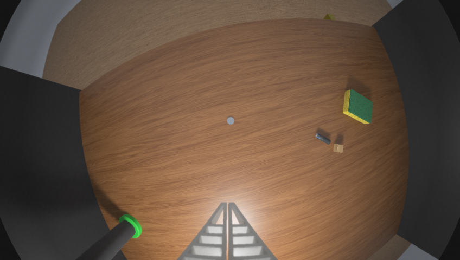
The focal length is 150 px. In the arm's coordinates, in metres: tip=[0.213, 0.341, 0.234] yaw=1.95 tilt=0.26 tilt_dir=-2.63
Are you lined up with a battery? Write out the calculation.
Battery: at (323, 138)
Where the gripper would land: (232, 151)
Error right in the image ≈ 0.245 m
Error up in the image ≈ 0.032 m
Image right, in the arm's axes = (cos(yaw), sin(yaw)) = (cos(1.95), sin(1.95)) = (-0.370, 0.929)
Image up, in the arm's axes = (-sin(yaw), cos(yaw)) = (-0.929, -0.370)
Move = error right · image right + error up · image up = 0.245 · (-0.370, 0.929) + 0.032 · (-0.929, -0.370) = (-0.120, 0.216) m
Target = tip + move = (0.213, 0.341) + (-0.120, 0.216) = (0.093, 0.557) m
Distance to move = √((-0.120)² + 0.216²) = 0.247 m
Lined up (within 0.02 m)? 0.247 ≥ 0.02, so no
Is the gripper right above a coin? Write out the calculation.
Coin: at (230, 120)
Where the gripper would land: (232, 151)
Error right in the image ≈ -0.005 m
Error up in the image ≈ 0.077 m
Image right, in the arm's axes = (cos(yaw), sin(yaw)) = (cos(1.95), sin(1.95)) = (-0.370, 0.929)
Image up, in the arm's axes = (-sin(yaw), cos(yaw)) = (-0.929, -0.370)
Move = error right · image right + error up · image up = -0.005 · (-0.370, 0.929) + 0.077 · (-0.929, -0.370) = (-0.070, -0.033) m
Target = tip + move = (0.213, 0.341) + (-0.070, -0.033) = (0.143, 0.308) m
Distance to move = √((-0.070)² + (-0.033)²) = 0.077 m
Lined up (within 0.02 m)? 0.077 ≥ 0.02, so no
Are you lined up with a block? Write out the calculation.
Block: at (338, 148)
Where the gripper would land: (232, 151)
Error right in the image ≈ 0.295 m
Error up in the image ≈ 0.005 m
Image right, in the arm's axes = (cos(yaw), sin(yaw)) = (cos(1.95), sin(1.95)) = (-0.370, 0.929)
Image up, in the arm's axes = (-sin(yaw), cos(yaw)) = (-0.929, -0.370)
Move = error right · image right + error up · image up = 0.295 · (-0.370, 0.929) + 0.005 · (-0.929, -0.370) = (-0.114, 0.272) m
Target = tip + move = (0.213, 0.341) + (-0.114, 0.272) = (0.099, 0.613) m
Distance to move = √((-0.114)² + 0.272²) = 0.295 m
Lined up (within 0.02 m)? 0.295 ≥ 0.02, so no
